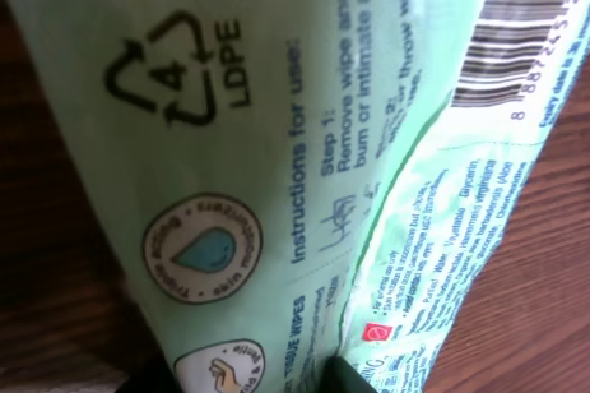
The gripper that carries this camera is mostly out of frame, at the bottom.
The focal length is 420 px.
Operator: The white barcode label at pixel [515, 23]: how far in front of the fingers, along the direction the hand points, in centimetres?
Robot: Around 1.7 centimetres to go.
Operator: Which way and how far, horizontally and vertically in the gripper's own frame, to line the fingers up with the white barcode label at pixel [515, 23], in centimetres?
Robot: It's 5.2 centimetres to the right and 7.3 centimetres up.
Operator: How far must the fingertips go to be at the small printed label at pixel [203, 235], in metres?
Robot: Distance is 0.046 metres.
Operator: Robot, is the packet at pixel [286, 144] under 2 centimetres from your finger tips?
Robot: no
